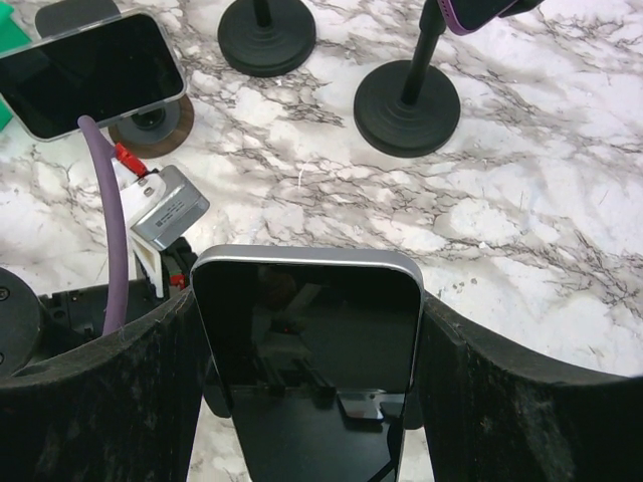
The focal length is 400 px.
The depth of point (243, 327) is 125 millimeters.
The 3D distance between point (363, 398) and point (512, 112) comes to 393 millimeters.
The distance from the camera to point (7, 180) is 417 millimeters.
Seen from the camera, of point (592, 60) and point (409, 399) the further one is point (592, 60).
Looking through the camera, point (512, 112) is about 421 millimeters away.
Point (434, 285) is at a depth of 374 millimeters.
